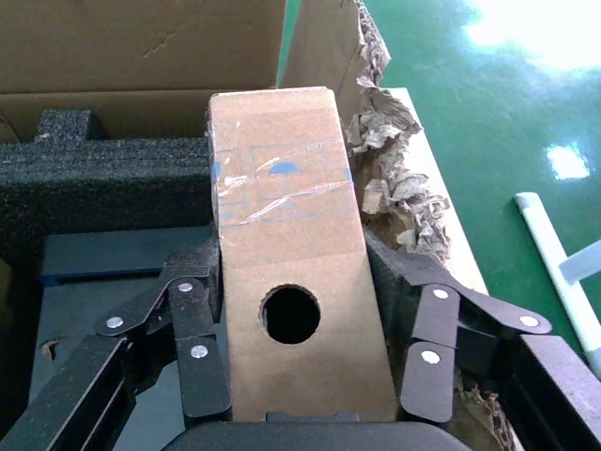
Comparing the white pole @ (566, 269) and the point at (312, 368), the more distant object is the white pole @ (566, 269).
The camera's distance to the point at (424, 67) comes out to 1.5 m.
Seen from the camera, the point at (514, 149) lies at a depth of 1.5 m.
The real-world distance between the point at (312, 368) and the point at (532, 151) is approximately 1.6 m.
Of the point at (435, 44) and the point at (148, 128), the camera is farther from the point at (435, 44).
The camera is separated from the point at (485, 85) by 1.6 m.
